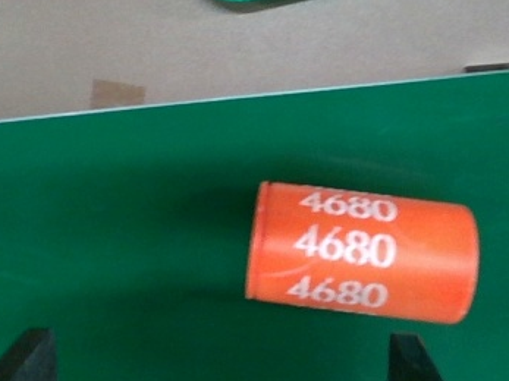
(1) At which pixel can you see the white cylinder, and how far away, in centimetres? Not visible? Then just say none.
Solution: none
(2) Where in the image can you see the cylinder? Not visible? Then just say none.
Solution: (x=363, y=251)
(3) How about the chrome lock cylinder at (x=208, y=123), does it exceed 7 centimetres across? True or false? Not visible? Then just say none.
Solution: none
